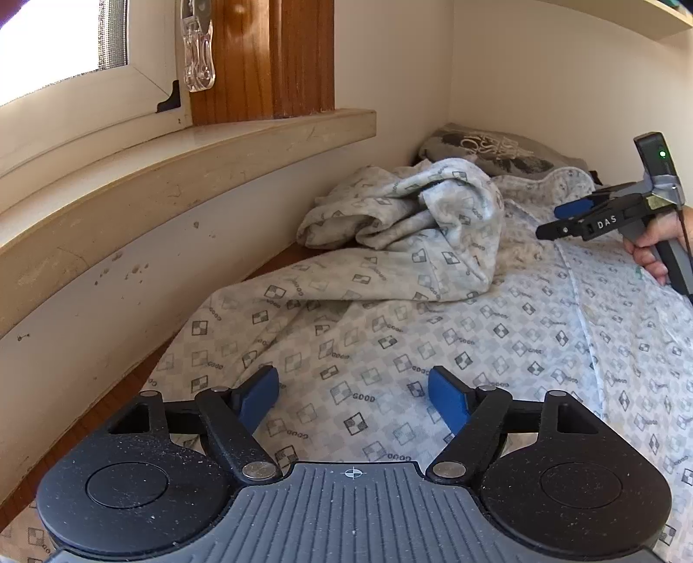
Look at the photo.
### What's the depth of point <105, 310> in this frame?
0.139m

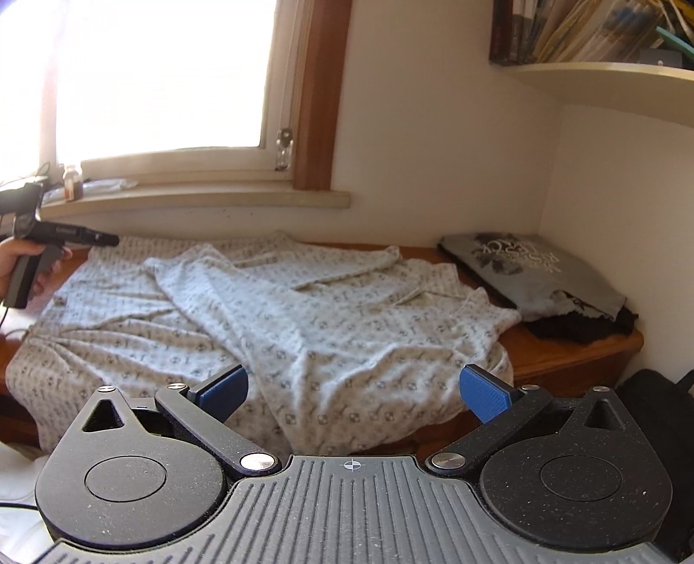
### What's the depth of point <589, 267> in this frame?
0.608m

